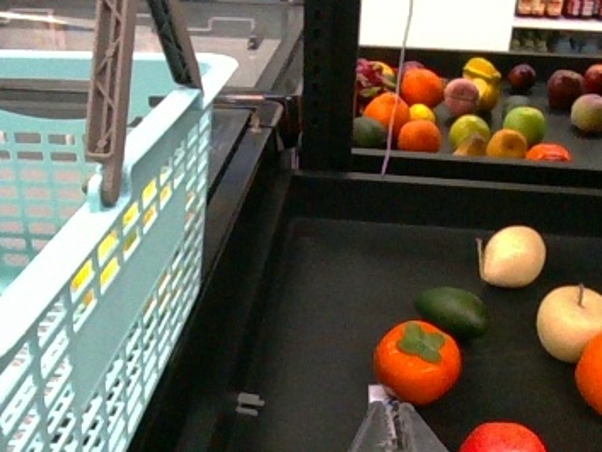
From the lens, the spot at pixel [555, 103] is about 1.521 metres away.
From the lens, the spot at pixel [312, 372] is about 0.705 metres away.
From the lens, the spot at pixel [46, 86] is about 0.521 metres away.
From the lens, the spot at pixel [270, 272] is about 0.823 metres away.
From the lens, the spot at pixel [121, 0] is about 0.281 metres away.
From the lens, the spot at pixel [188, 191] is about 0.451 metres away.
